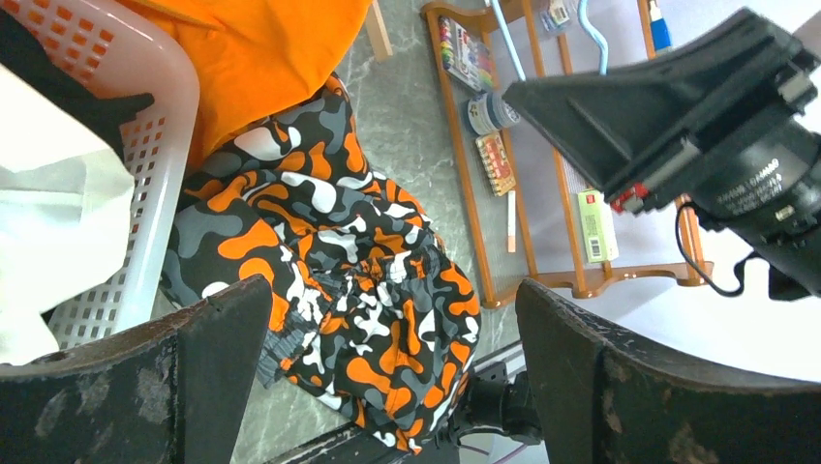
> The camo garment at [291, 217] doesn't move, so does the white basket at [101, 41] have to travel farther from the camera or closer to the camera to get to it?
farther
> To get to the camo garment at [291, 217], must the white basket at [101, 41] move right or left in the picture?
right
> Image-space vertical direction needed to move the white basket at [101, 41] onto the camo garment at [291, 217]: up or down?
down
